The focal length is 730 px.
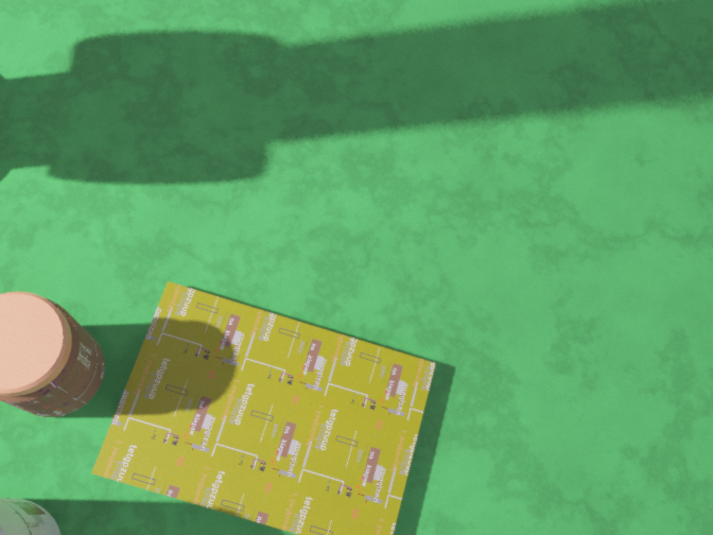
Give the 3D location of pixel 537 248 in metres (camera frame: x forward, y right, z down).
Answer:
(0.615, 0.153, -0.016)

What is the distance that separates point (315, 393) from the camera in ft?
1.770

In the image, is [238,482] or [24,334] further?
[238,482]

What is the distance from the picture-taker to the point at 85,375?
19.35 inches

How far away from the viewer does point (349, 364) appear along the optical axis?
1.802ft

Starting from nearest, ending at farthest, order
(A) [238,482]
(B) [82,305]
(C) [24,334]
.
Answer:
(C) [24,334], (A) [238,482], (B) [82,305]

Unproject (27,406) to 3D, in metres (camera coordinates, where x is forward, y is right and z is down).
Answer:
(0.467, -0.209, 0.088)

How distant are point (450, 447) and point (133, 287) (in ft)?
0.894

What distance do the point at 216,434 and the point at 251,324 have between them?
0.084m

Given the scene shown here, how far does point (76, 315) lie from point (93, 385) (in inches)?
2.50

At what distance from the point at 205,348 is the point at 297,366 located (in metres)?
0.069

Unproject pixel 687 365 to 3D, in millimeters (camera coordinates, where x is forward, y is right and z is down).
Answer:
(597, 273, 81)

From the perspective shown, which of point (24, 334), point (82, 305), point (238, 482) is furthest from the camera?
point (82, 305)

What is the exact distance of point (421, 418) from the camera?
54.2 cm

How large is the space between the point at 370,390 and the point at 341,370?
0.026 meters

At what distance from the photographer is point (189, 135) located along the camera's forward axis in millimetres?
611

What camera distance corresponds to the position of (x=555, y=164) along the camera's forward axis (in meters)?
0.643

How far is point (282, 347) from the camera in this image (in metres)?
0.547

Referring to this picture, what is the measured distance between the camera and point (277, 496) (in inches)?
20.23

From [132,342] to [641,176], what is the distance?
0.457 m

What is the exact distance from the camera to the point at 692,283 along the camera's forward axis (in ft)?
2.038

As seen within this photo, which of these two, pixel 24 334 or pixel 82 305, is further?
pixel 82 305
